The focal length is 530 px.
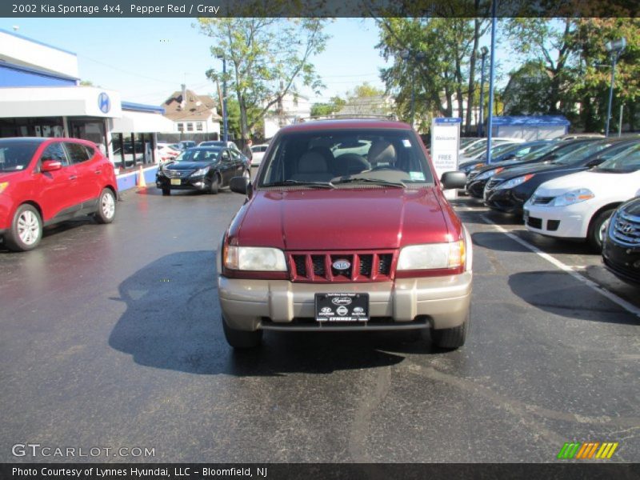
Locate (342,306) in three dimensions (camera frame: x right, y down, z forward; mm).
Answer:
(145, 424, 3342)

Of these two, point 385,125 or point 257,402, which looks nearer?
point 257,402

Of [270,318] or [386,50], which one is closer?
[270,318]

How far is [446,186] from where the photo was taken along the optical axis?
16.7 ft

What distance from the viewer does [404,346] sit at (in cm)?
420

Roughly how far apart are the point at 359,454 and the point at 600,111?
40206mm

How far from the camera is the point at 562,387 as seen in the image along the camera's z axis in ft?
11.4

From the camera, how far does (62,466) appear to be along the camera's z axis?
8.89 feet

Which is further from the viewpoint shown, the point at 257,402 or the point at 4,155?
the point at 4,155

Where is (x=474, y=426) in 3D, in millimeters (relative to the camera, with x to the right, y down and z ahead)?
(888, 1067, 3021)

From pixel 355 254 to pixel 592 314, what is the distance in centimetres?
285

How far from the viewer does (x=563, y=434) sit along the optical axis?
9.54 ft

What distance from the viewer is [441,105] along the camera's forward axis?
38.8 metres

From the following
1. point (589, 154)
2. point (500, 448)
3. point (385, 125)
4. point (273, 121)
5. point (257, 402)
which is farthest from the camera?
point (273, 121)

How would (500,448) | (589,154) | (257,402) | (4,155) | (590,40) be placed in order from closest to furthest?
(500,448) → (257,402) → (4,155) → (589,154) → (590,40)

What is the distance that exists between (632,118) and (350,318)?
4275cm

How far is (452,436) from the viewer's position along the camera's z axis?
2.92m

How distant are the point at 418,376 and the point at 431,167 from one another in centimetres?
189

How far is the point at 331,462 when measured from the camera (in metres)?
2.72

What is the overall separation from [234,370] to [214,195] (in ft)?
44.1

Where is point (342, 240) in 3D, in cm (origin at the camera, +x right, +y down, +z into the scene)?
(15, 0, 337)

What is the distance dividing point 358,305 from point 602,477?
156 cm

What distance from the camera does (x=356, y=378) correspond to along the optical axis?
12.0ft
